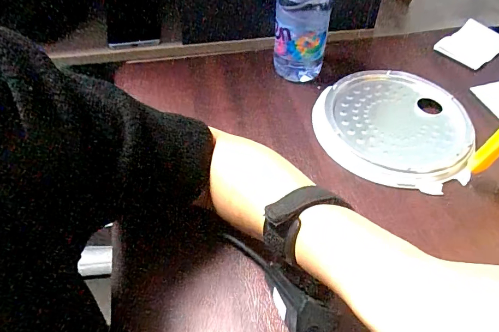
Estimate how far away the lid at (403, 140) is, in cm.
47.3
